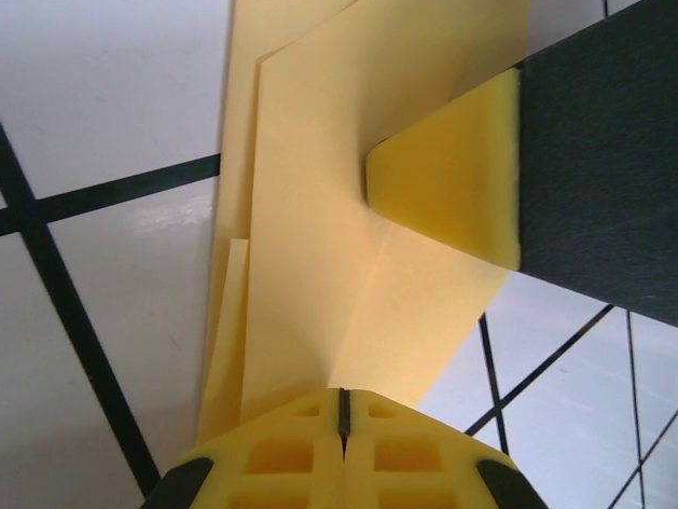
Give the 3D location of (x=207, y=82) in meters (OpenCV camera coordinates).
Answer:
(-0.025, -0.033, 0.081)

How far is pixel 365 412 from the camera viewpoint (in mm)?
80

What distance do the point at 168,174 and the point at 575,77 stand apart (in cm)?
7.1

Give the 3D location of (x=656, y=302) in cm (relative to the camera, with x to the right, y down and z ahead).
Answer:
(5.3, 0.8, 7.0)

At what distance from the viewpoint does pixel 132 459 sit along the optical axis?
7.9 centimetres

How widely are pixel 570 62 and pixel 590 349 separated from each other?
0.149 metres

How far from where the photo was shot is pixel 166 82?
0.077 metres

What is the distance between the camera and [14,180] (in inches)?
2.59

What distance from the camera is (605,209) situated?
2.75 inches

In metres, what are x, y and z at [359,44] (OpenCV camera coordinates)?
(0.005, -0.049, 0.099)

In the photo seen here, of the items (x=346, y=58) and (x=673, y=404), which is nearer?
(x=346, y=58)

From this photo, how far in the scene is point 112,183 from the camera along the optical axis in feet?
0.241

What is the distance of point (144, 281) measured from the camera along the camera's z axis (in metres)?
0.078

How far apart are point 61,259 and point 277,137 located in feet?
0.151

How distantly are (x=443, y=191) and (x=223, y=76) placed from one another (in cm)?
4.8

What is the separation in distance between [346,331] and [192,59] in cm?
6.7

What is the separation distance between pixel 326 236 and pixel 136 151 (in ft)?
0.140

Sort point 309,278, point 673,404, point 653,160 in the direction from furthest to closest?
point 673,404 > point 309,278 > point 653,160

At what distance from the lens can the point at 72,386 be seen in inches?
2.86

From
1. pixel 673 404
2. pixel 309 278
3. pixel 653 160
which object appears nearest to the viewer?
pixel 653 160

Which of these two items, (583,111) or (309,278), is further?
(309,278)

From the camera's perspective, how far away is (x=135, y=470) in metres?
0.079

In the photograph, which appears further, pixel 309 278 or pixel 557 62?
pixel 309 278
